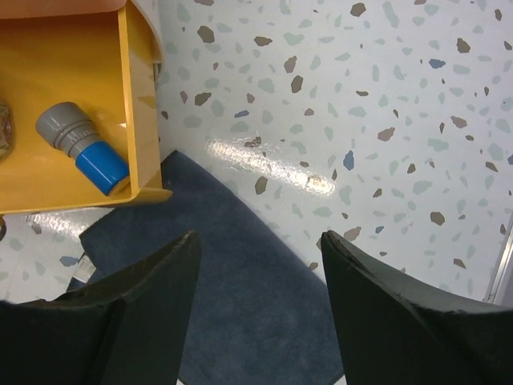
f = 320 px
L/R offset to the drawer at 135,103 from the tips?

7.3 cm left

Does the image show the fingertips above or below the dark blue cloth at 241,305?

above

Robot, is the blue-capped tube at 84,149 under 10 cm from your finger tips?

no

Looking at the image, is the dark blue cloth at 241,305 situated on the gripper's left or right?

left

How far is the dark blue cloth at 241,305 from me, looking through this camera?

33.4 cm

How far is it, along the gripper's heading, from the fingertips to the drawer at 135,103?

7.8 cm

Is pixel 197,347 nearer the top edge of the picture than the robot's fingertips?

no

